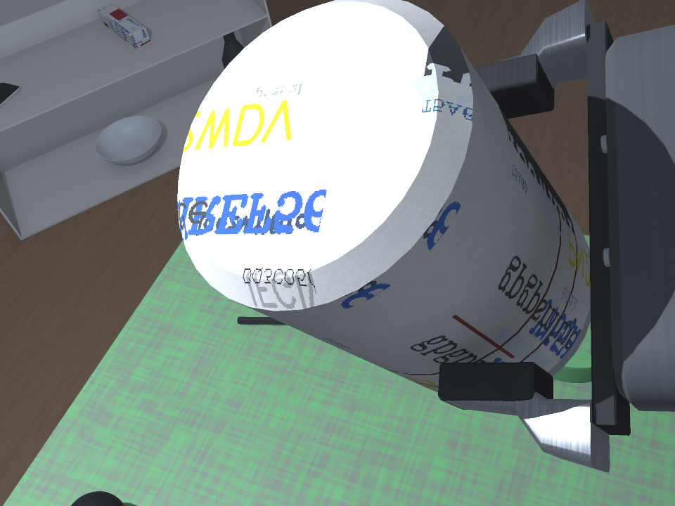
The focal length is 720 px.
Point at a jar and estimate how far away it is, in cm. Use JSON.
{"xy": [380, 198], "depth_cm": 16.1}
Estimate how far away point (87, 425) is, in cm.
64.1
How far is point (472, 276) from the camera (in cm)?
18.4
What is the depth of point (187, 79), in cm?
220.2
